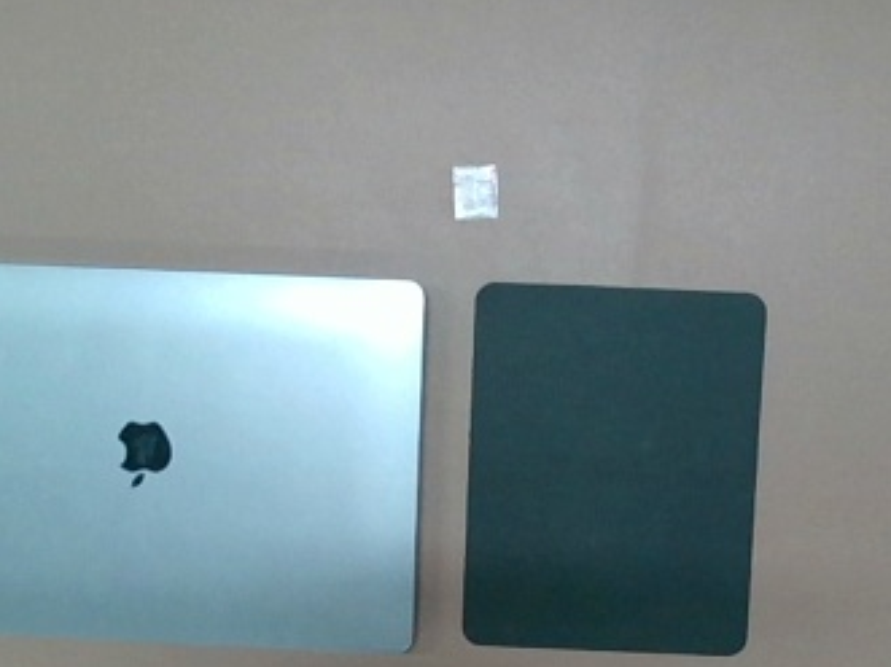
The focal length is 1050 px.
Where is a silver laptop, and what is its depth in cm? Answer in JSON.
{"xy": [135, 453], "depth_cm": 58.7}
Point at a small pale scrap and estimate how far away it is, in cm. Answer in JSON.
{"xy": [475, 181], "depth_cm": 58.2}
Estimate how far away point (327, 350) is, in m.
0.581
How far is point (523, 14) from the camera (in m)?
0.576
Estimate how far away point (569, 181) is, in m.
0.582
